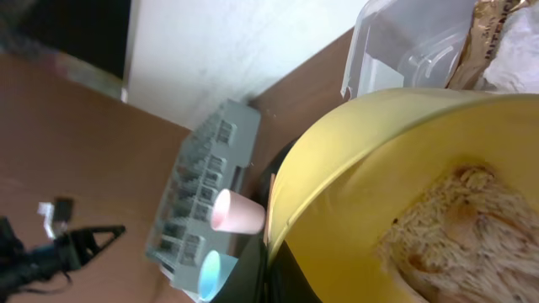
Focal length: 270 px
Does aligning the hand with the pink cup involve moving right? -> No
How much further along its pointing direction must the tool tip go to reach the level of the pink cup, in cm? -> 32.4 cm
